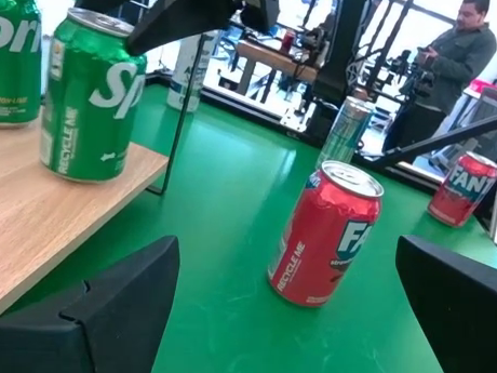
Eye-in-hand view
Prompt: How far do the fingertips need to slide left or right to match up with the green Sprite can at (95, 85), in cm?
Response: left: 12.8 centimetres

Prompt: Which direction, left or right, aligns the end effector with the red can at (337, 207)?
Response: right

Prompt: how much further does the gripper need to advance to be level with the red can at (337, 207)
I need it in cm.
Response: 16.1 centimetres

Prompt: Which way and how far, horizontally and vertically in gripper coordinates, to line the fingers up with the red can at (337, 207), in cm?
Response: right: 5.4 centimetres / down: 5.2 centimetres

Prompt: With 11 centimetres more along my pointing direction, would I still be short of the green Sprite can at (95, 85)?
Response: yes

